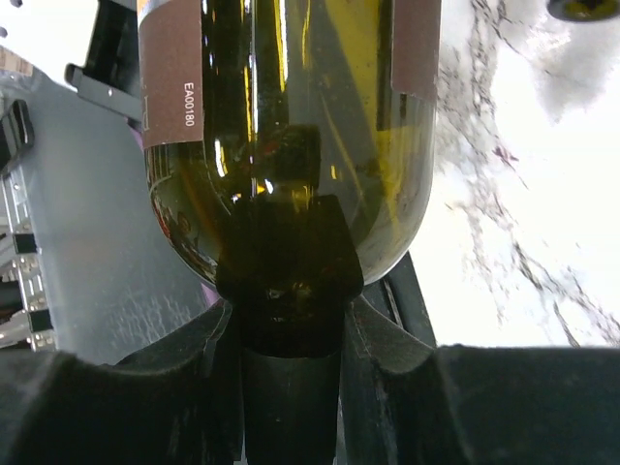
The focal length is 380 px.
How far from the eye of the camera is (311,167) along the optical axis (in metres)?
0.087

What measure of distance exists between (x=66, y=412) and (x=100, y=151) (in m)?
0.491

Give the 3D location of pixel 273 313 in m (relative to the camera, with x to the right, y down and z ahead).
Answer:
(-0.010, 0.020, 0.099)

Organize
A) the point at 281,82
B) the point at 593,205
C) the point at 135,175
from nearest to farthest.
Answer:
the point at 281,82, the point at 593,205, the point at 135,175

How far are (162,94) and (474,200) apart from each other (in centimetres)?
20.7

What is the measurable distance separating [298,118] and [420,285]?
205 mm

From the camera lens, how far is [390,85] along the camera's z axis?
8.9cm

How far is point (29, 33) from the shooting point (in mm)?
188

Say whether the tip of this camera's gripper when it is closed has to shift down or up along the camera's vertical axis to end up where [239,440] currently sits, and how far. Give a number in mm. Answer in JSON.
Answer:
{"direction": "down", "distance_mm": 39}

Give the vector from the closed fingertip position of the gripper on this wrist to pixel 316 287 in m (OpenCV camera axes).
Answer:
(0.007, -0.006, -0.053)

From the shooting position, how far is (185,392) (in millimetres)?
66

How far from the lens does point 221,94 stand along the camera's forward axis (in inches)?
3.37

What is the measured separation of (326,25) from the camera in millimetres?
82

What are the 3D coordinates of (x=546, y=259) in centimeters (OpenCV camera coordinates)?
(13.9, 1.4, 22.4)

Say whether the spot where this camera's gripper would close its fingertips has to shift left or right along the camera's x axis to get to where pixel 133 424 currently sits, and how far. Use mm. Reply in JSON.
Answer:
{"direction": "left", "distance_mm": 20}

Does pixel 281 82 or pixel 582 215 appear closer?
pixel 281 82

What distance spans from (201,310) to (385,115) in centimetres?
33.1

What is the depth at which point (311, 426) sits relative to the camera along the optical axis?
0.353 feet

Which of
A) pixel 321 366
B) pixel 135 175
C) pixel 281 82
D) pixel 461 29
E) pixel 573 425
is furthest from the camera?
pixel 135 175

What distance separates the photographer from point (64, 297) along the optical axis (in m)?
0.523

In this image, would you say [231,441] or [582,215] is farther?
[582,215]

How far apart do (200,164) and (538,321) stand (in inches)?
8.82

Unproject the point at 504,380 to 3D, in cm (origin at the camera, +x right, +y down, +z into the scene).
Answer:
(1.6, 1.2, 3.2)

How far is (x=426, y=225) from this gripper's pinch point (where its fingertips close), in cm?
14.2

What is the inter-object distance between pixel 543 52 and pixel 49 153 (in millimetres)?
589

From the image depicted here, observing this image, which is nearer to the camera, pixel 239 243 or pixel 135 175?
pixel 239 243

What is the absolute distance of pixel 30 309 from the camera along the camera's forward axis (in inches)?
21.03
